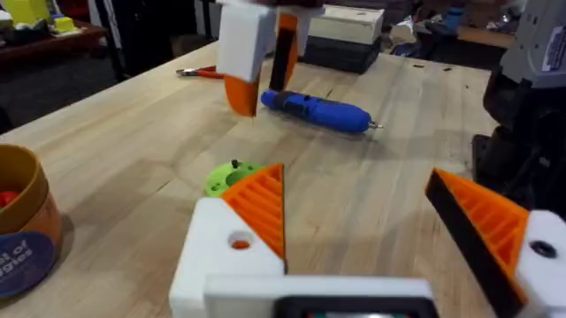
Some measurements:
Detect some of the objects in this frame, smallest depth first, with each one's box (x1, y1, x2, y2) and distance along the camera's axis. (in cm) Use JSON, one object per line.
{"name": "orange plastic container", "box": [0, 145, 61, 297], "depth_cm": 28.1}
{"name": "green plastic disc", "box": [204, 160, 264, 197], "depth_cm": 41.8}
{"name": "blue electric screwdriver", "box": [261, 89, 383, 132], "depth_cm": 53.0}
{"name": "red-handled pliers", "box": [176, 65, 224, 79], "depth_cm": 74.2}
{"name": "yellow plastic object", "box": [53, 17, 77, 34], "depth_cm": 136.9}

